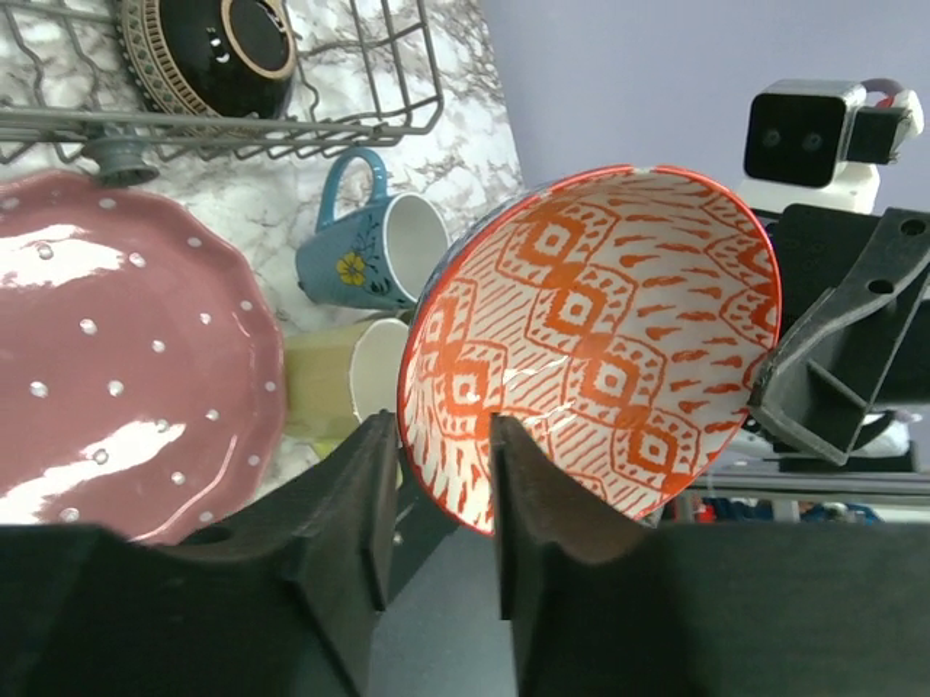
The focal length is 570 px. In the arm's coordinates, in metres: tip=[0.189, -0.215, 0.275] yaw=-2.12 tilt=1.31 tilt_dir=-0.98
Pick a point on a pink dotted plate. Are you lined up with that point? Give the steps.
Pink dotted plate: at (143, 398)
Where the gripper would land if lowered straight down: (71, 447)
Error right in the picture ≈ 0.030 m
Error up in the picture ≈ 0.025 m
Picture right, in the arm's axes = (cos(yaw), sin(yaw)) = (cos(-2.12), sin(-2.12)) = (-0.522, -0.853)
Picture up, in the arm's axes = (-sin(yaw), cos(yaw)) = (0.853, -0.522)
Move = error right × picture right + error up × picture up = 0.030 × (-0.522, -0.853) + 0.025 × (0.853, -0.522) = (0.006, -0.039) m
New position = tip + move = (0.189, -0.215) + (0.006, -0.039) = (0.195, -0.254) m
Length of the move = √(0.006² + (-0.039)²) = 0.039 m
Lined up (within 0.02 m)? 0.039 ≥ 0.02, so no
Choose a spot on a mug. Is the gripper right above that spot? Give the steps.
Mug: at (369, 260)
Where the gripper would land if lowered straight down: (71, 447)
Error right in the picture ≈ 0.149 m
Error up in the picture ≈ 0.130 m
Picture right, in the arm's axes = (cos(yaw), sin(yaw)) = (cos(-2.12), sin(-2.12)) = (-0.522, -0.853)
Picture up, in the arm's axes = (-sin(yaw), cos(yaw)) = (0.853, -0.522)
Move = error right × picture right + error up × picture up = 0.149 × (-0.522, -0.853) + 0.130 × (0.853, -0.522) = (0.033, -0.195) m
New position = tip + move = (0.189, -0.215) + (0.033, -0.195) = (0.222, -0.410) m
Length of the move = √(0.033² + (-0.195)²) = 0.198 m
Lined up (within 0.02 m)? 0.198 ≥ 0.02, so no
